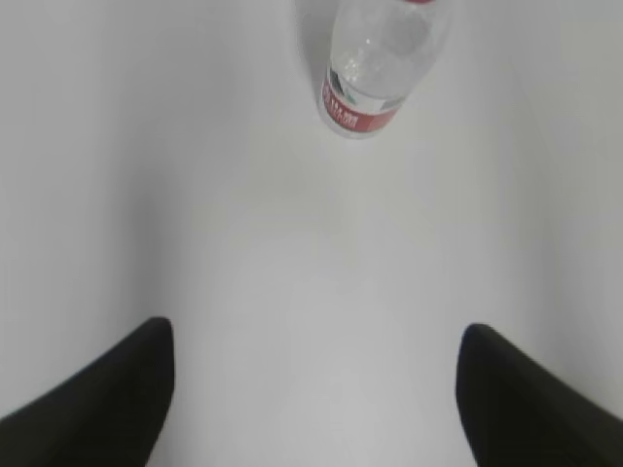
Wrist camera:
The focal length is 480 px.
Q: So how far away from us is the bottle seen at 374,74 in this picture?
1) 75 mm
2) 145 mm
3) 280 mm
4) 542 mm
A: 3)
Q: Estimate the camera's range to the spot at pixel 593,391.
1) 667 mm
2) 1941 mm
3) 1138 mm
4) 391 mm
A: 4)
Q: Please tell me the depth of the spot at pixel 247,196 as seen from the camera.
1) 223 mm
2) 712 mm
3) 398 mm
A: 3)
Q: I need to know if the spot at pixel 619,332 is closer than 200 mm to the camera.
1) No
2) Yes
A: 1)
